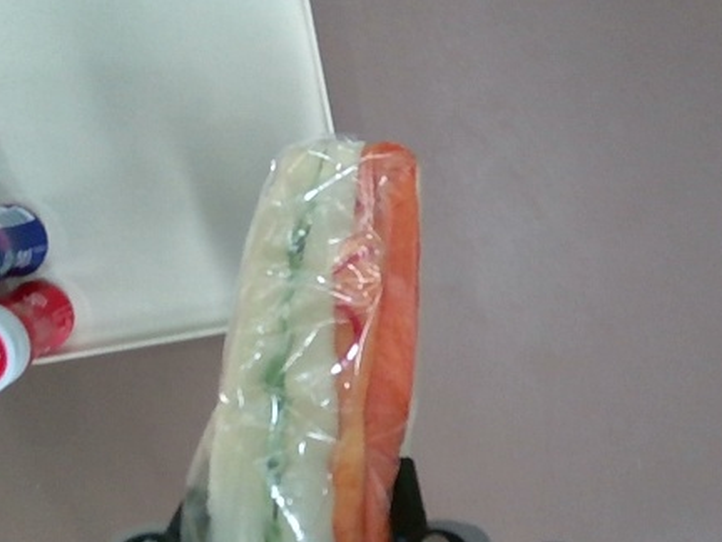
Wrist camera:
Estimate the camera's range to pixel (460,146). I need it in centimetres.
around 42.8 centimetres

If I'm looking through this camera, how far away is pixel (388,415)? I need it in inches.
around 6.2 inches

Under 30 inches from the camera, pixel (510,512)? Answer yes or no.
yes

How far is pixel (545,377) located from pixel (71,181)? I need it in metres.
around 0.357 metres

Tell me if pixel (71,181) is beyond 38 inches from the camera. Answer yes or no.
no

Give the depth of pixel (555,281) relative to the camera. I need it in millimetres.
around 446 millimetres

